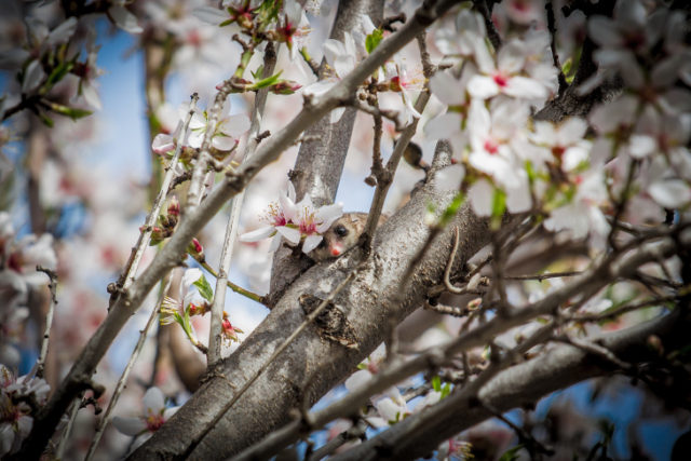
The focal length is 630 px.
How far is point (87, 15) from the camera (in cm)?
24.3
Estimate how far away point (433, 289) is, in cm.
29.8
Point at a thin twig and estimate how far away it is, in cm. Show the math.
Pixel: (236, 220)
Edges: (211, 366), (269, 42)
Size in the image = sqrt((269 - 211)^2 + (366 - 42)^2) = 329 px
Real size ≈ 15.5 cm
Depth = focal length * real size / size in the image = 630 * 15.5 / 329 = 29.7 cm
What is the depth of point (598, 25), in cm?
19.9
